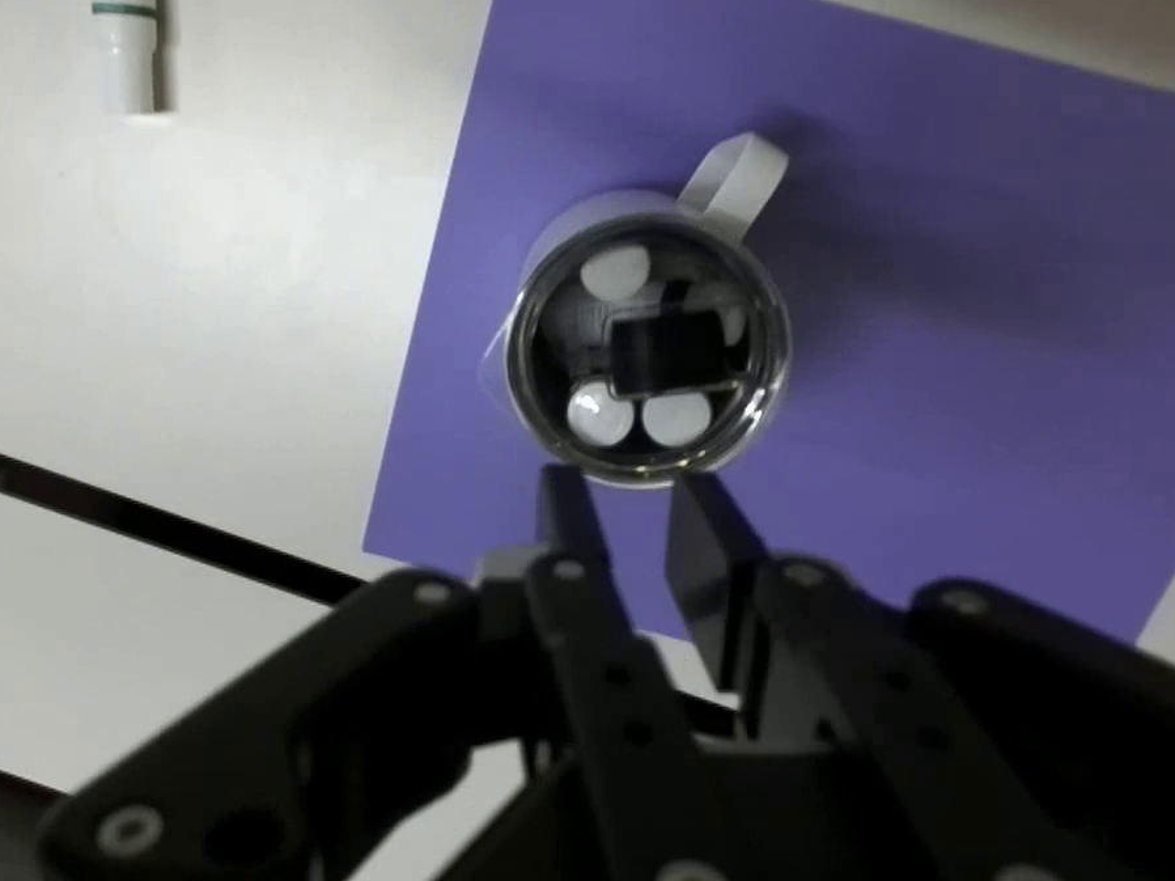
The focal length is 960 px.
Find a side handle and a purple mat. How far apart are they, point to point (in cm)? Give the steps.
Side handle: at (736, 183), depth ≈ 28.4 cm
Purple mat: at (1004, 367), depth ≈ 37.3 cm
Difference across the image ≈ 13.8 cm
Depth difference = 37.3 - 28.4 = 8.9 cm
Straight-line distance = √(difference across the image² + depth difference²) = √(13.8² + 8.9²) = 16.4 cm
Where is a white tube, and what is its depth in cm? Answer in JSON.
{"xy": [130, 60], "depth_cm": 35.7}
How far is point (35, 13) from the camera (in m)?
0.37
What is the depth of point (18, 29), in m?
0.38
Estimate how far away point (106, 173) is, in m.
0.39
